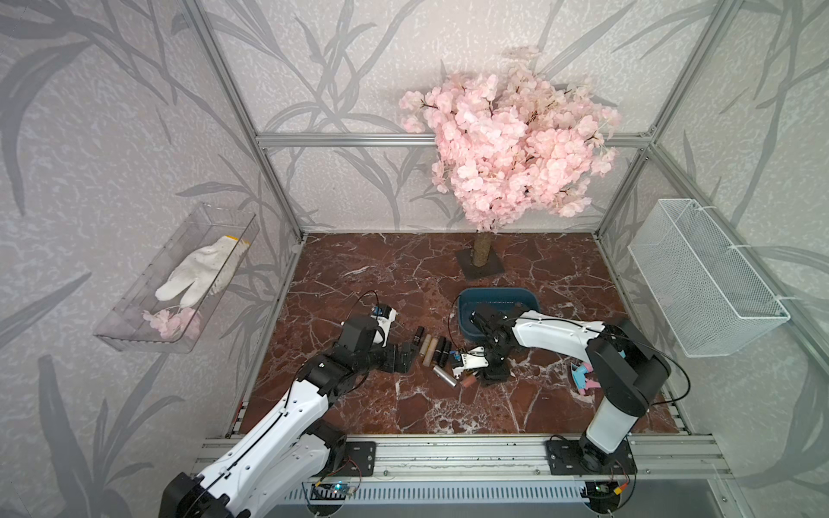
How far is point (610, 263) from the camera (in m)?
1.198
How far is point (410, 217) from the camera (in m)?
1.224
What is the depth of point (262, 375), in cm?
88.2
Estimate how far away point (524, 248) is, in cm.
118.9
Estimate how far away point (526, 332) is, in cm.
62.5
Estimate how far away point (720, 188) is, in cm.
76.4
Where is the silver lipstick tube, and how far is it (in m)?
(446, 377), 0.864 m
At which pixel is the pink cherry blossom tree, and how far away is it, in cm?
(515, 140), 61.8 cm
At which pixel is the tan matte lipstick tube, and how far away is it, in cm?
(428, 356), 90.6 cm
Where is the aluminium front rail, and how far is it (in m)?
(679, 459), 0.774 m
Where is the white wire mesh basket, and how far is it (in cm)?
(720, 308), 61.6 cm
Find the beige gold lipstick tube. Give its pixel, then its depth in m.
(424, 346), 0.923 m
